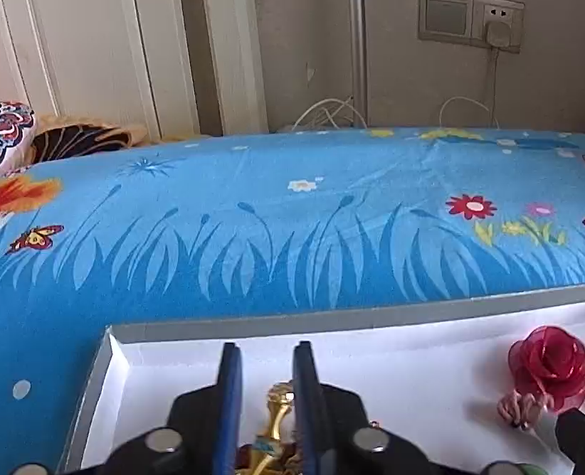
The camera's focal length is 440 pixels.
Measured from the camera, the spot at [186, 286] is 262 mm away.
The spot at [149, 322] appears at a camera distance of 198 mm.
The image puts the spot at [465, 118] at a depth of 713 mm.
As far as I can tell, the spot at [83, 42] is 706 mm from the camera.
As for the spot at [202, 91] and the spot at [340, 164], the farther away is the spot at [202, 91].
